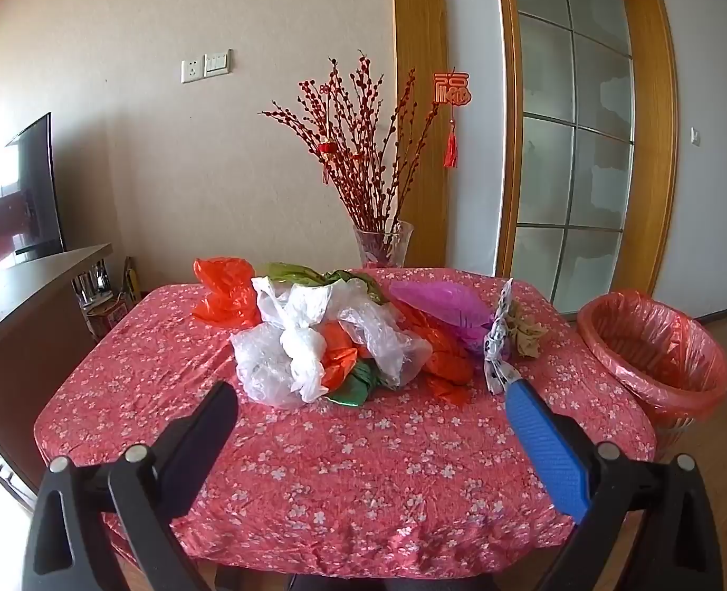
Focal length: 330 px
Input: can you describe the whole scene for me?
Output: a table with a red flowered cloth stands in a room, with a pile of crumpled plastic bags in several colours on it. behind the pile is a glass vase of red berry branches with hanging red ornaments, and a lined bin sits to the right. two dark gripper arms reach in from the bottom, and part of a screen shows at the left.
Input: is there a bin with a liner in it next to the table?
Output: yes, there's a bin with a reddish plastic liner on the right side of the table.
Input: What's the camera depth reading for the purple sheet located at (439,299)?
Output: 36.4 cm
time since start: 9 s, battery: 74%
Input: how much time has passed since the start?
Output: 9 seconds
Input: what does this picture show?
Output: it shows a heap of colourful crumpled plastic bags on a table with a red floral cloth, with gripper arms in the foreground.
